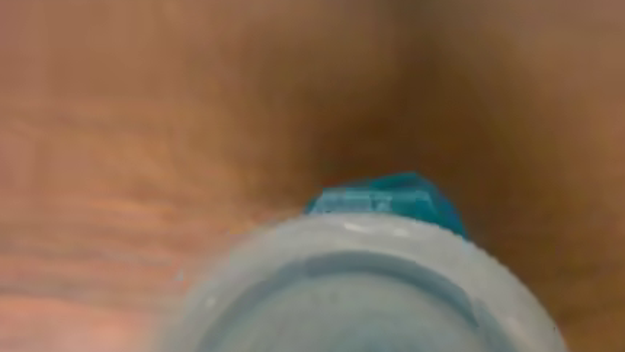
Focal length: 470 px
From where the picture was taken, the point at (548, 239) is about 217 millimetres away.
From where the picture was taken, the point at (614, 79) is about 237 millimetres away.
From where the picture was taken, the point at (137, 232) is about 194 millimetres away.
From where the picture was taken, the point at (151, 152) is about 200 millimetres away.
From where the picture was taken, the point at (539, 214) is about 218 millimetres away.
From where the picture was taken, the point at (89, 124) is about 199 millimetres away.
